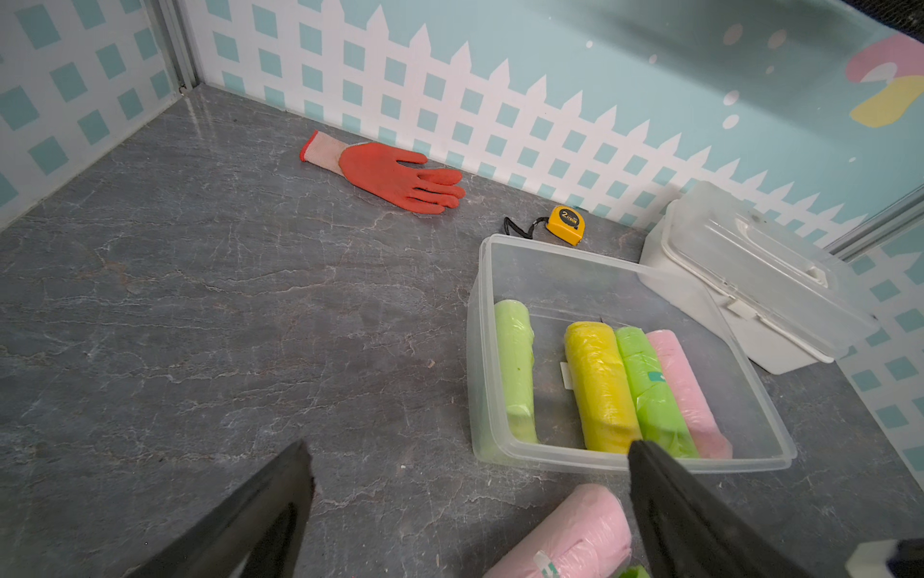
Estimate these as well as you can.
Is it the pink roll at pixel (582,540) or the yellow roll at pixel (592,350) that is farther from the gripper's fingertips?
1. the yellow roll
2. the pink roll

1.

what side of the green roll at pixel (662,424) is the gripper on, horizontally speaking, in this image?
1. left
2. right

1.

